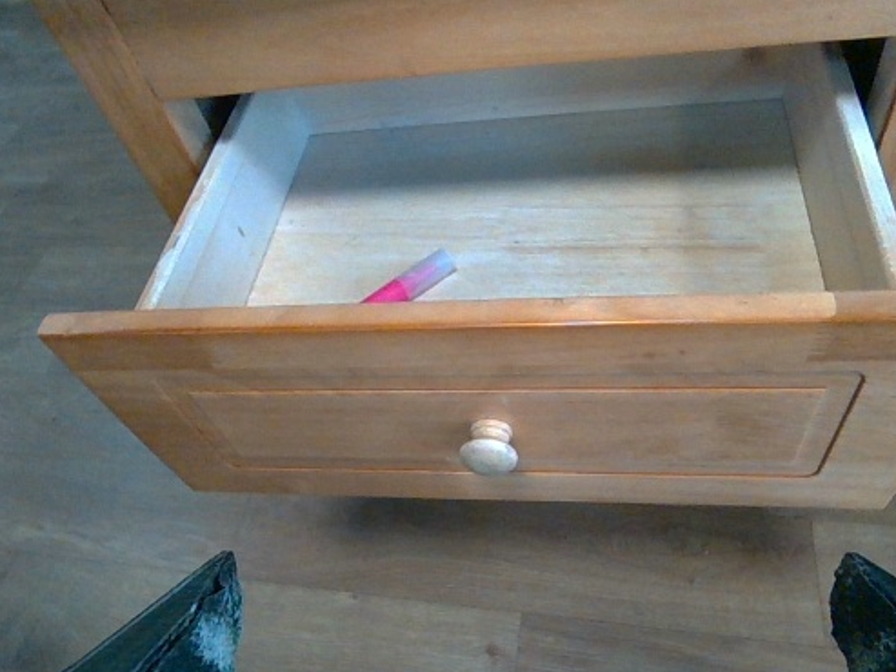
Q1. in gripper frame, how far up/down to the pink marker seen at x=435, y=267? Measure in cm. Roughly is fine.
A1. In the tool frame, the vertical correction needed to align with the pink marker seen at x=435, y=267 is 7 cm down.

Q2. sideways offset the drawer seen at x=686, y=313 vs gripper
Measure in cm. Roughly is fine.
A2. Centering the tool tip on the drawer seen at x=686, y=313 calls for a sideways translation of 7 cm to the right.

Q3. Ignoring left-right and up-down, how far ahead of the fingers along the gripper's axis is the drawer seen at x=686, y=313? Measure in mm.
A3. The drawer seen at x=686, y=313 lies ahead of the gripper tips, along the gripper axis, by 155 mm.

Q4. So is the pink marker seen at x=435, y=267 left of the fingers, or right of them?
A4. For alignment with the pink marker seen at x=435, y=267, the direction of travel is left.

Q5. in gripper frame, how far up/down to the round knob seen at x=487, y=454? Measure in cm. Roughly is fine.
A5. The gripper's vertical error to the round knob seen at x=487, y=454, expressed in its own frame, is 10 cm down.

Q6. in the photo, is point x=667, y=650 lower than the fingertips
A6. Yes.

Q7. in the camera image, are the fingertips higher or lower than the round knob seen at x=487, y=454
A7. In the camera image, the fingertips appear lower than the round knob seen at x=487, y=454.

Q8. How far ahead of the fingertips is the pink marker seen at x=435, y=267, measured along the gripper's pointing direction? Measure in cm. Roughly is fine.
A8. The pink marker seen at x=435, y=267 lies ahead of the gripper tips, along the gripper axis, by 33 cm.

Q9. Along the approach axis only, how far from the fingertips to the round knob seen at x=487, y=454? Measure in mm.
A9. The fingertips would draw even with the round knob seen at x=487, y=454 after a forward move of 176 mm.

